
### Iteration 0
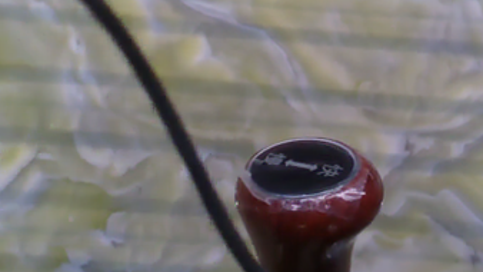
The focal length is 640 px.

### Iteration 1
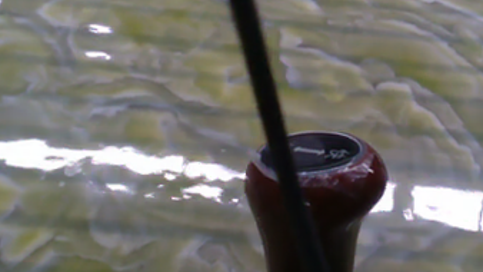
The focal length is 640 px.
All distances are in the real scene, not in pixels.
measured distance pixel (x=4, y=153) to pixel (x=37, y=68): 3.7in
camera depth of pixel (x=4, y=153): 20.9in
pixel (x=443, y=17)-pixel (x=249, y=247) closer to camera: Pixel (x=249, y=247)
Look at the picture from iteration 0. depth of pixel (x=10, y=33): 17.5in
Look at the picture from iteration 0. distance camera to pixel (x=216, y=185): 16.3in
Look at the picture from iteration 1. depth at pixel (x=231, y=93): 22.3in
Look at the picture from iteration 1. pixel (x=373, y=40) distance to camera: 23.8in
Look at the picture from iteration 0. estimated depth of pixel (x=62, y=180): 16.7in
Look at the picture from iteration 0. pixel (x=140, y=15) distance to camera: 17.3in
